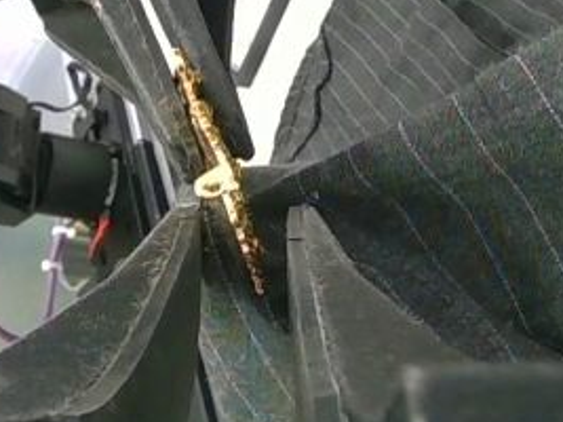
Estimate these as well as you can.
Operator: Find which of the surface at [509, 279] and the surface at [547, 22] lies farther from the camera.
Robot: surface at [547, 22]
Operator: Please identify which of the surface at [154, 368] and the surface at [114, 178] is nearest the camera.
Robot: surface at [154, 368]
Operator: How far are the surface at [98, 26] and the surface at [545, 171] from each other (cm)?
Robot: 10.7
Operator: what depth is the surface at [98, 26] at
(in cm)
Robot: 19.3
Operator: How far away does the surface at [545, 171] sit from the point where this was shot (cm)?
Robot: 17.5
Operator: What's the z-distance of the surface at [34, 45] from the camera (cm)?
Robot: 87.1
